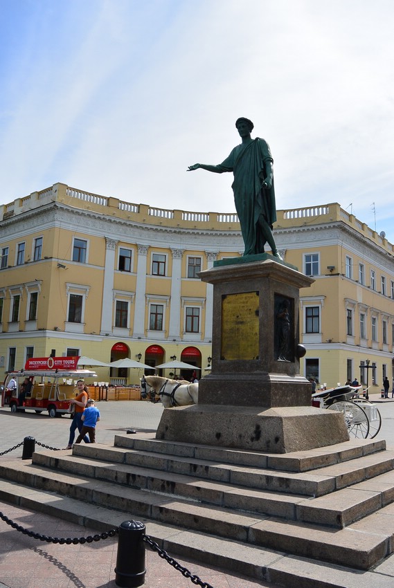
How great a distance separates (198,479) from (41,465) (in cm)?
301

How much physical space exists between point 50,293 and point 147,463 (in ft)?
93.4

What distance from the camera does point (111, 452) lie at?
24.1ft

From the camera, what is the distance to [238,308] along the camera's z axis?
797cm

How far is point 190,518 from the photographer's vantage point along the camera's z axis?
205 inches

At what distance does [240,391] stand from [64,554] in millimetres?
3320

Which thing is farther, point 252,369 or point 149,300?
point 149,300

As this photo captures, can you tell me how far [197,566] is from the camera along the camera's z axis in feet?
14.7

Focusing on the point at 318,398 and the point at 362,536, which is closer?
the point at 362,536

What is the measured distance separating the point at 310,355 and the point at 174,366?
9.87 metres

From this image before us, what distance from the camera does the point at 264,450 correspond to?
636cm

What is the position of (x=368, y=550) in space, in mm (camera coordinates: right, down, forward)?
(1381, 2068, 4121)

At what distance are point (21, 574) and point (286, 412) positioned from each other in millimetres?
3698

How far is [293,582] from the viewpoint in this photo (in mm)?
4039

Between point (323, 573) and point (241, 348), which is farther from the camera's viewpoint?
point (241, 348)

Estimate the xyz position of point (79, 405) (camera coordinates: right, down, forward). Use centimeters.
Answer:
(-263, 250, 1144)

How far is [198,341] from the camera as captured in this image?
38406 millimetres

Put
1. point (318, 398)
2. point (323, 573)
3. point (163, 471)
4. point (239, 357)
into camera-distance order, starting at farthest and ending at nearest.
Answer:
point (318, 398) > point (239, 357) > point (163, 471) > point (323, 573)

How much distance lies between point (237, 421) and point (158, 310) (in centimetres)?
3202

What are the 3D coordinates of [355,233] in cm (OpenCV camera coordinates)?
(1181, -451, 3819)

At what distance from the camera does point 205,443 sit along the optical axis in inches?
277

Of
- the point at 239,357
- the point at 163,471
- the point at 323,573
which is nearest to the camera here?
the point at 323,573

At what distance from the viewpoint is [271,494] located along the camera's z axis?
5359 mm
